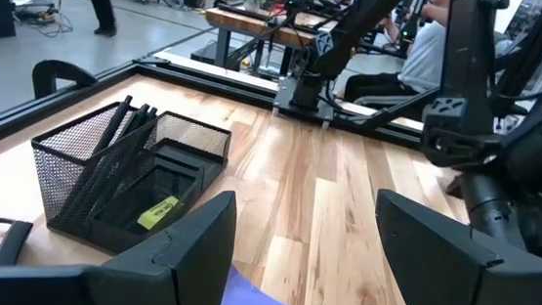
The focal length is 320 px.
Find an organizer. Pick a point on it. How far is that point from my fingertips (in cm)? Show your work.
Where the fingertips would meet: at (312, 206), depth ≈ 11.0 cm
Organizer: at (158, 166), depth ≈ 37.6 cm
Ahead = object depth - fingertip depth = 37.6 - 11.0 = 26.6 cm
Right of the fingertips ≈ -15.9 cm
Down from the fingertips ≈ -0.1 cm
Distance = sqrt(ahead^2 + right^2 + down^2) = sqrt(26.6^2 + (-15.9)^2 + (-0.1)^2) = 31.0 cm
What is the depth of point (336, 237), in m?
0.394
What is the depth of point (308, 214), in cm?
41.8
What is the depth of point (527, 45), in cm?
53.6
